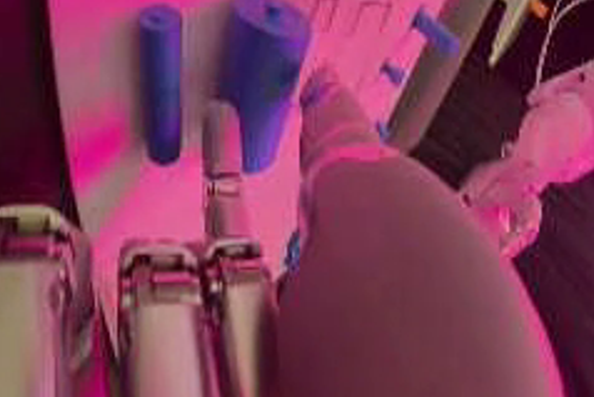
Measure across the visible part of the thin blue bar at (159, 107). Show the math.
Physical size ≈ 5.1 cm
Opposite edges: (159, 6), (159, 166)
Size in pixels = 166 − 6 = 160 px
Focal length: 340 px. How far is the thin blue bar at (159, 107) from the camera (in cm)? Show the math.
Depth = focal length × physical size / size in pixels = 340 × 5.1 / 160 = 10.8 cm
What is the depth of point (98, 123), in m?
0.112
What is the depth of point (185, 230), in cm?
19.9
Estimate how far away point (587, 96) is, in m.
0.354
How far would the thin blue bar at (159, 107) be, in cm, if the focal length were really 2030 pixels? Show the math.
Depth = focal length × physical size / size in pixels = 2030 × 5.1 / 160 = 64.7 cm
